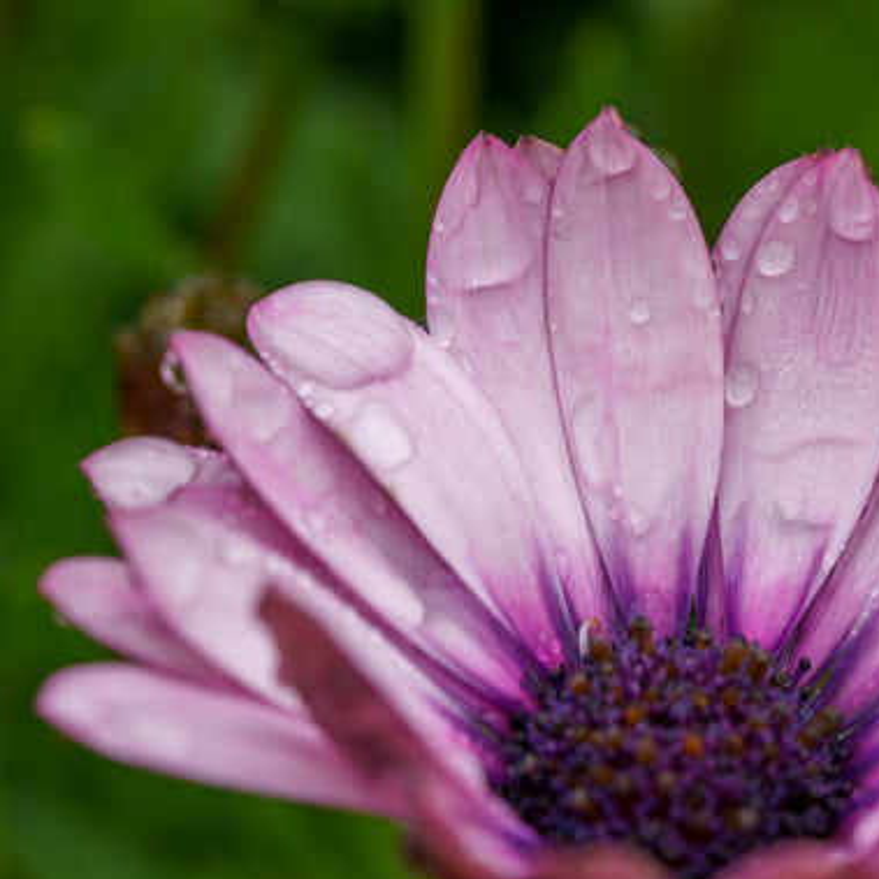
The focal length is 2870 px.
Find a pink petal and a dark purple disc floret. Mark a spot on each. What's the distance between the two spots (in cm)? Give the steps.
Pink petal: at (634, 365), depth ≈ 11.6 cm
Dark purple disc floret: at (676, 750), depth ≈ 11.5 cm
Gap across the image ≈ 1.6 cm
Depth gap = 11.6 - 11.5 = 0.1 cm
Total distance = √(gap across the image² + depth gap²) = √(1.6² + 0.1²) = 1.6 cm
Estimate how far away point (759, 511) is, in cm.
12.0
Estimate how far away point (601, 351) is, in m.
0.116
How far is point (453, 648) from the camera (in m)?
0.113
